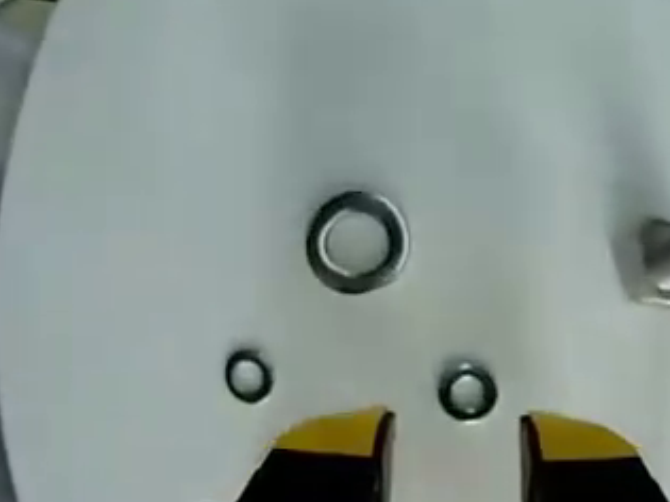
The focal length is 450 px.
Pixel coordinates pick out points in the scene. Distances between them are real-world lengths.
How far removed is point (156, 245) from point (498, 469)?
0.483ft

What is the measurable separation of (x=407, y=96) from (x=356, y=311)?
80mm

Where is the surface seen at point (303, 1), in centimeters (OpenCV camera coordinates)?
(-1.9, -10.8, 17.8)

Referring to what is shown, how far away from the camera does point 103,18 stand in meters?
0.209

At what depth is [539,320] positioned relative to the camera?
5.28 inches

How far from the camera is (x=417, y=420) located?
137 millimetres

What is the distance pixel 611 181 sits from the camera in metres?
0.136

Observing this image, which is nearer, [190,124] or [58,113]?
[190,124]

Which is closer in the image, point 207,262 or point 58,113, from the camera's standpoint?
point 207,262

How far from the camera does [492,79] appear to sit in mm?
153

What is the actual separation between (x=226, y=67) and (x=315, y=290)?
0.103 metres

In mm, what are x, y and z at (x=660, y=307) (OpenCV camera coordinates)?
(108, 21, 124)

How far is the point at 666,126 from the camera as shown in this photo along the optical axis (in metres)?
0.134

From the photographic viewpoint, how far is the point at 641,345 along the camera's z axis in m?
0.124

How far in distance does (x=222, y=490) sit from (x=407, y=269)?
10.6 centimetres

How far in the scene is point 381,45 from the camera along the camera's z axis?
0.165 m

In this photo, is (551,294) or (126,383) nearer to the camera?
(551,294)

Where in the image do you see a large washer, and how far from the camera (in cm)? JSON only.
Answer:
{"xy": [360, 243], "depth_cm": 15.1}
